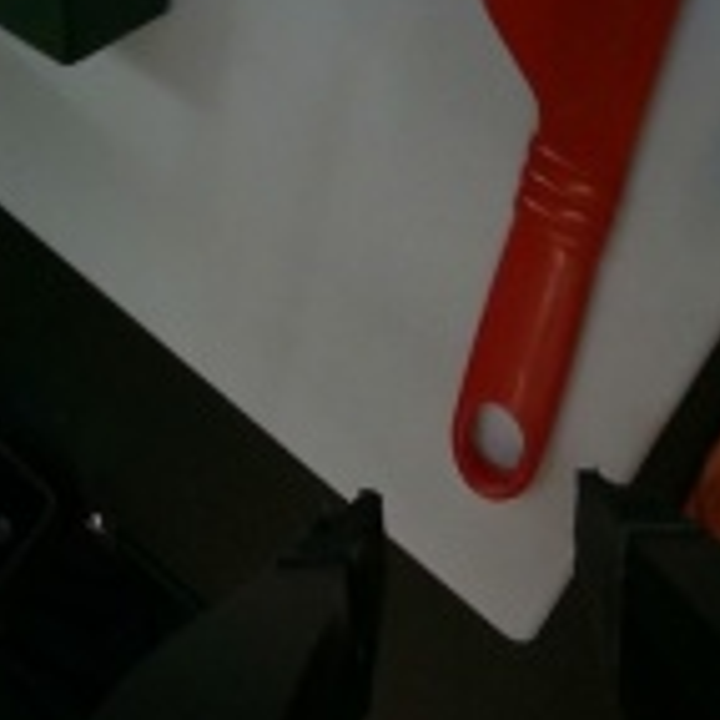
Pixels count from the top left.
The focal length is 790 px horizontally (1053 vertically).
what is distance of the red toy knife @ (601, 83) to the camera
Report lengths in centimetres. Round it. -> Roughly 17 cm
Estimate how far from the lens pixel (118, 344) is. Report lengths in centimetres. Round it. -> Roughly 30 cm
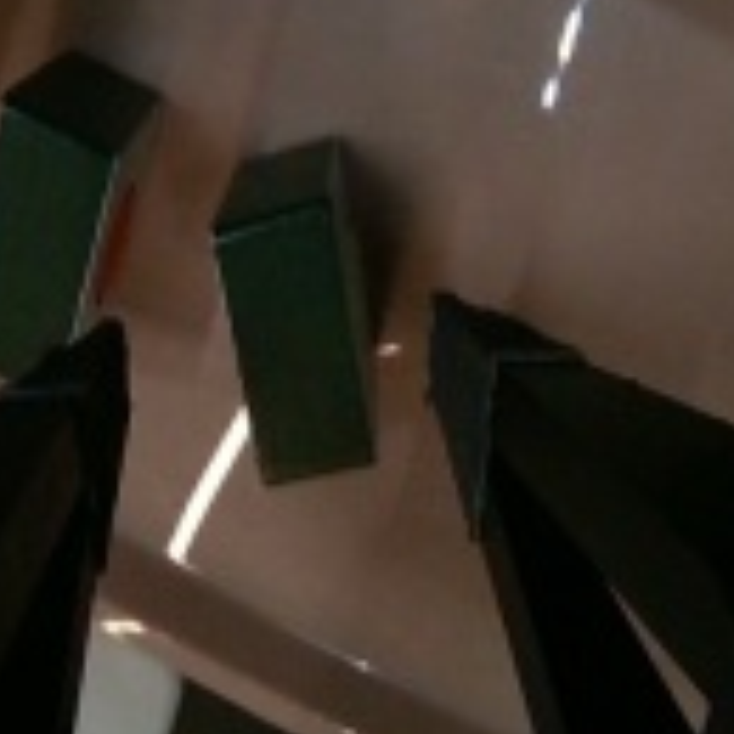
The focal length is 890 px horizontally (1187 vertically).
what is distance of the pink tray @ (612, 31) to the camera
Report lengths in centimetres. Round it. -> Roughly 17 cm
Estimate how far from the lens pixel (127, 414) is. Report lengths in centimetres. Round it. -> Roughly 14 cm
